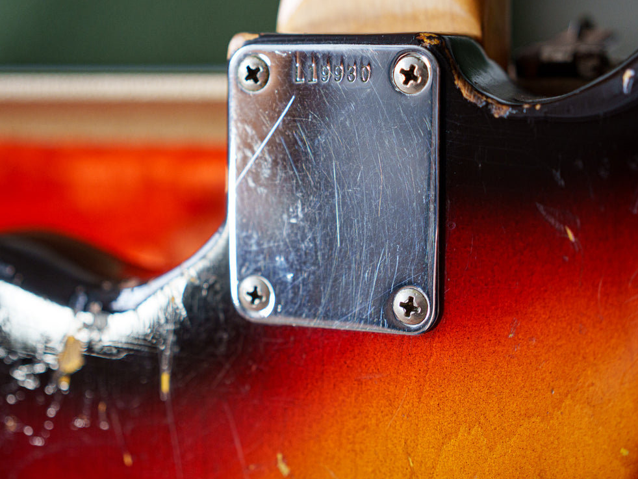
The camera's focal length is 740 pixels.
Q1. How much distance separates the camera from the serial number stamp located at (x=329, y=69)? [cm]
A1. 16.7

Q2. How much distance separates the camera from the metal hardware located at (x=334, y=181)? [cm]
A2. 16.7

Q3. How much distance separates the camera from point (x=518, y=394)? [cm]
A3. 16.0

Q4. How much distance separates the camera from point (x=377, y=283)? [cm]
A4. 16.5

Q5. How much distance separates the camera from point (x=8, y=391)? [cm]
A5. 19.3

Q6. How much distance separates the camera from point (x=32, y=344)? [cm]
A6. 19.2

